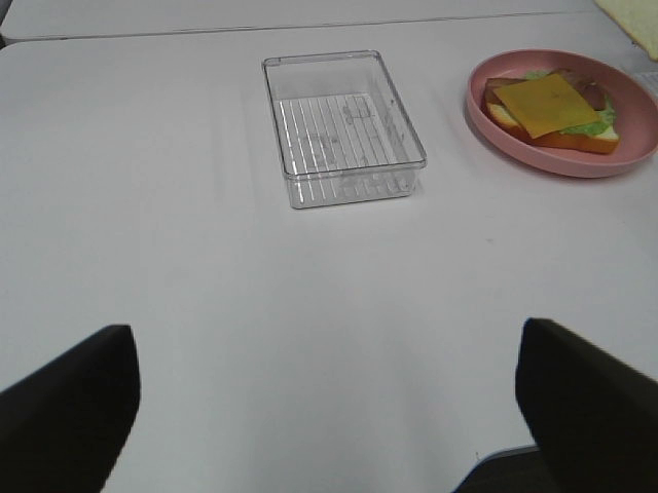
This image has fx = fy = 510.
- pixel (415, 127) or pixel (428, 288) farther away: Pixel (415, 127).
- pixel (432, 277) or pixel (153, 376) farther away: Pixel (432, 277).
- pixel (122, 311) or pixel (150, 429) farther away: Pixel (122, 311).
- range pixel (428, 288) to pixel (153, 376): 9.0 in.
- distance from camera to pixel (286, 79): 22.9 in.
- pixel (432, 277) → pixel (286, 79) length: 11.4 in.
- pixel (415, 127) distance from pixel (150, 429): 15.8 in.
